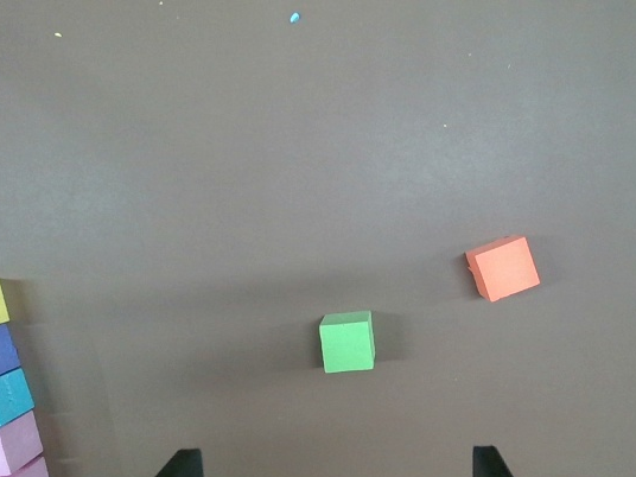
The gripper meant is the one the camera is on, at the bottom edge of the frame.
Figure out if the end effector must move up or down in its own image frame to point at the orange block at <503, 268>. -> Up.
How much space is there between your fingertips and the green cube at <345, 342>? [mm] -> ~387 millimetres.
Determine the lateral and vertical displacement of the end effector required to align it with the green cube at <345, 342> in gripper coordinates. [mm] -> 14 millimetres left / 51 millimetres down.
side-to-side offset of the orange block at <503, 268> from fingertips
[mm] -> 170 millimetres right.
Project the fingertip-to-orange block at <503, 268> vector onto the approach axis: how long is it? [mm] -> ~373 millimetres.
